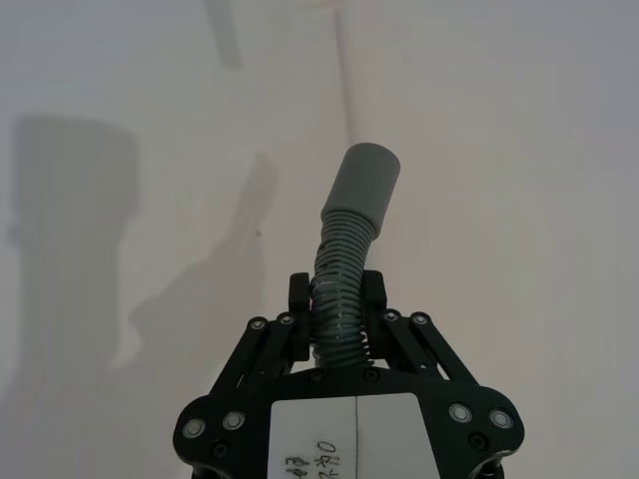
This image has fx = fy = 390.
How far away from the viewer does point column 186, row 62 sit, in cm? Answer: Estimated at 24.4 cm.
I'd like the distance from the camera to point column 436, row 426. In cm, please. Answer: Maybe 10.7 cm.
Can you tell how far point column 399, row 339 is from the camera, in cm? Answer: Roughly 14.4 cm from the viewpoint.
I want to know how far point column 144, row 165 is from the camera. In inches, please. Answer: Around 8.4 in.
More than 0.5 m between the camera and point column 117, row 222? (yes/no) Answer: no
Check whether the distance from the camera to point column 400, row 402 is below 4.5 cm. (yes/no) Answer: no
